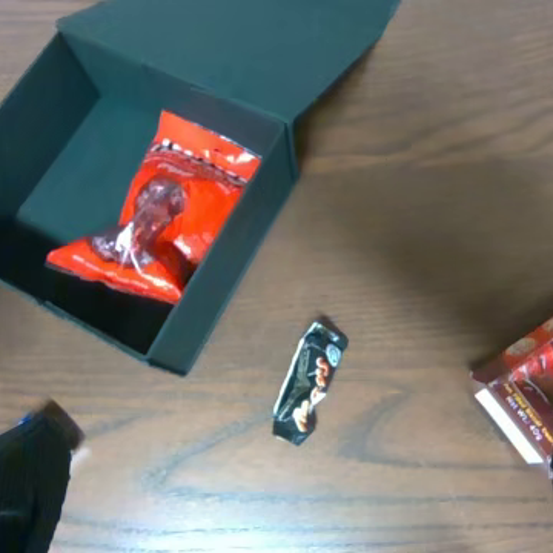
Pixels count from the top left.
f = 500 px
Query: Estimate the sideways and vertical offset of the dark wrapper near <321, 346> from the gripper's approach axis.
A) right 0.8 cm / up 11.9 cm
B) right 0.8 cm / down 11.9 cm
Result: B) right 0.8 cm / down 11.9 cm
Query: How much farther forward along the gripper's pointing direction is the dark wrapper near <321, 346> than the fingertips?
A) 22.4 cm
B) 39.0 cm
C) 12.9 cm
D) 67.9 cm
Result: A) 22.4 cm
